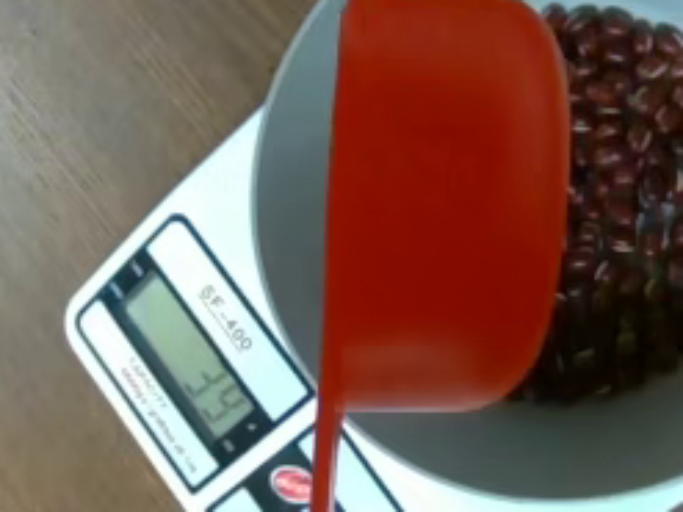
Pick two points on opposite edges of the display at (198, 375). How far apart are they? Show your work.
Real size ≈ 5.1 cm
Opposite edges: (139, 286), (231, 424)
Size in the image = √((231 - 139)² + (424 - 286)²) = 166 px
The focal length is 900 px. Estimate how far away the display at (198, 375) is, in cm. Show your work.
Depth = focal length · real size / size in the image = 900 · 5.1 / 166 = 27.7 cm
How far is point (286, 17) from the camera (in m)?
0.273
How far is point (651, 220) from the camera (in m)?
0.201
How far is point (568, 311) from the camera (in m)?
0.208
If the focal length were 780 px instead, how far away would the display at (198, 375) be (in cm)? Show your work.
Depth = focal length · real size / size in the image = 780 · 5.1 / 166 = 24.0 cm
